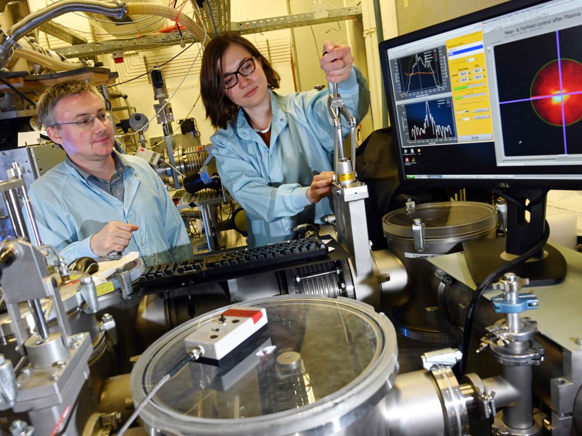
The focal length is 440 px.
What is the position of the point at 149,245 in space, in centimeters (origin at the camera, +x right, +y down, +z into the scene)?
(-53, 10, 167)

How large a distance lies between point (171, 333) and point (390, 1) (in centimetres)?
282

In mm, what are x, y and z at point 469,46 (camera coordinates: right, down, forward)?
(340, -327, 837)

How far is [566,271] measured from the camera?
791 mm

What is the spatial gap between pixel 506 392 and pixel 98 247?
38.9 inches

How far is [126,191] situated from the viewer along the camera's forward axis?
171 cm

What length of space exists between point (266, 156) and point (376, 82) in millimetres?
1936

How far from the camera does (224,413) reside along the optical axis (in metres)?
0.50

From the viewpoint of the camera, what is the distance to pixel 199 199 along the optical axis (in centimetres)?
234

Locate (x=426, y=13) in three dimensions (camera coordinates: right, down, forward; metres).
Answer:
(0.76, -1.15, 2.48)

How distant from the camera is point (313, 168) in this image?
5.70 ft

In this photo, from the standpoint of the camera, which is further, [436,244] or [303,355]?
[436,244]

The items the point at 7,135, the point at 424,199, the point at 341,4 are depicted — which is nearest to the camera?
the point at 424,199

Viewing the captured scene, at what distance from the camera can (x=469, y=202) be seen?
1.18 meters

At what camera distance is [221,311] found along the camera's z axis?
2.35 feet

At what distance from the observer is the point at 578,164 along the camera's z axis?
0.73 metres

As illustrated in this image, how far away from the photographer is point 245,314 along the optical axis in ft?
2.11

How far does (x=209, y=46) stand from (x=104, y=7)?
14.6 inches

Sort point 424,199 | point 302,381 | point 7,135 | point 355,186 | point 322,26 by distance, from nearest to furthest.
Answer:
point 302,381 → point 355,186 → point 424,199 → point 7,135 → point 322,26

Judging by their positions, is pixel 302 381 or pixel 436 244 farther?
pixel 436 244

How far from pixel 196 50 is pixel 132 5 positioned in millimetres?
4608

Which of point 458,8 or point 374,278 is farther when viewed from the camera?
point 458,8

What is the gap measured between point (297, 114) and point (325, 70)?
436mm
